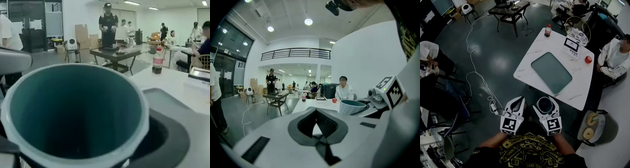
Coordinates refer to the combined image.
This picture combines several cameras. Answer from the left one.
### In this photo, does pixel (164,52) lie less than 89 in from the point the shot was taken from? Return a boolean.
false

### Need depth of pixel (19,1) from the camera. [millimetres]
2791

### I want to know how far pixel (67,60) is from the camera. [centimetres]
340.0

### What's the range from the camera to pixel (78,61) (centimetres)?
328.1

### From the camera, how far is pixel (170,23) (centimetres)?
507.4

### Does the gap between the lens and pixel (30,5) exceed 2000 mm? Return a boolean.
true

